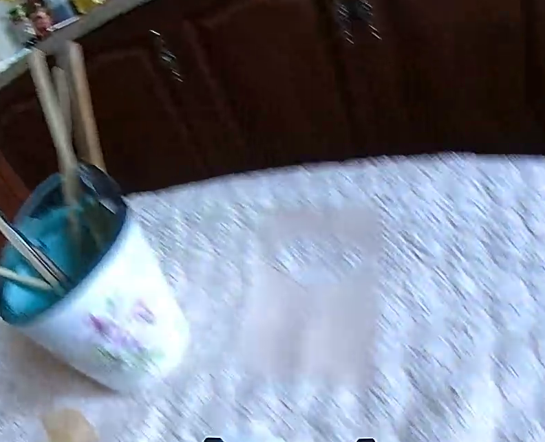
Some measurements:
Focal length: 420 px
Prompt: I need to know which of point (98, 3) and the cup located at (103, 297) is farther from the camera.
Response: point (98, 3)

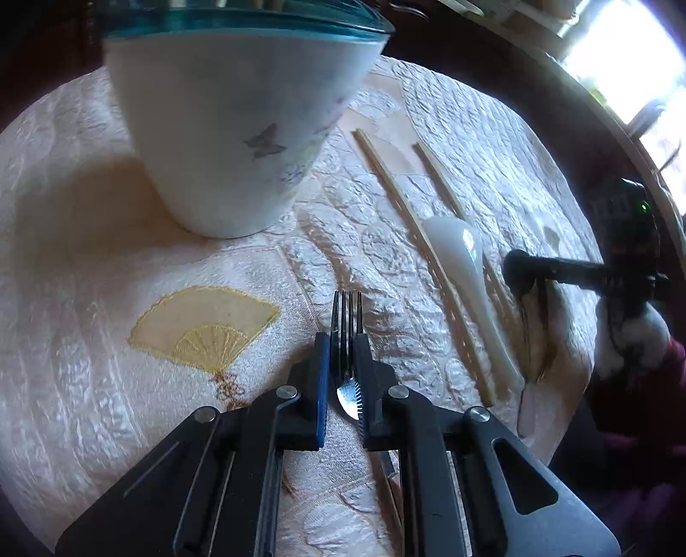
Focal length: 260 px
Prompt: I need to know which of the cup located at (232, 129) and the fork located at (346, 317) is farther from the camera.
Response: the fork

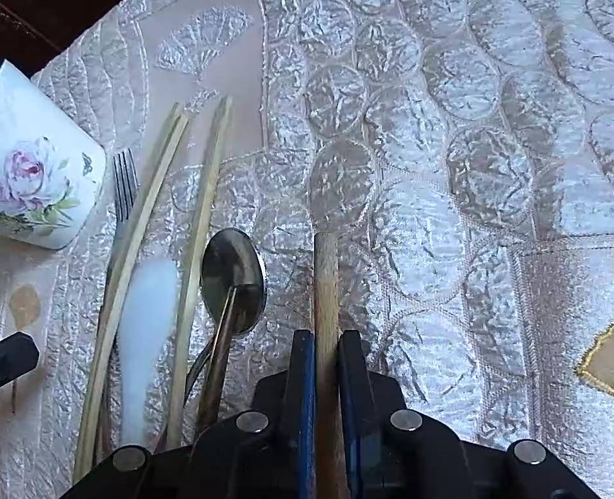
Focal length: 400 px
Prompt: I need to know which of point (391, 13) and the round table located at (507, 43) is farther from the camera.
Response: point (391, 13)

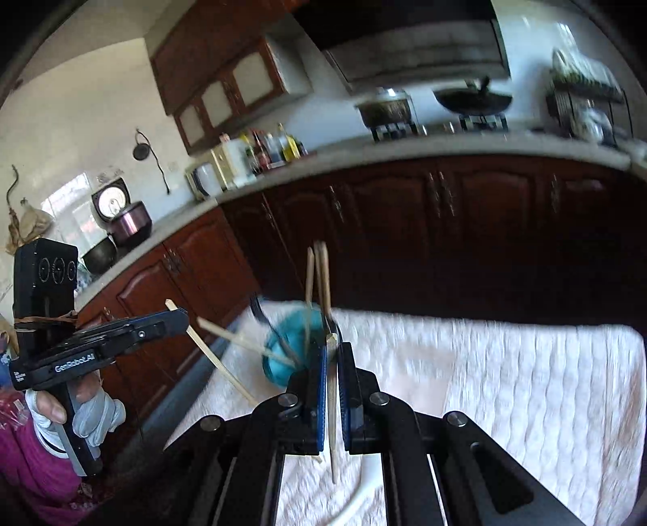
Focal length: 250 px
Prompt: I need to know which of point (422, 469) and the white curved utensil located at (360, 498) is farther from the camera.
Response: the white curved utensil located at (360, 498)

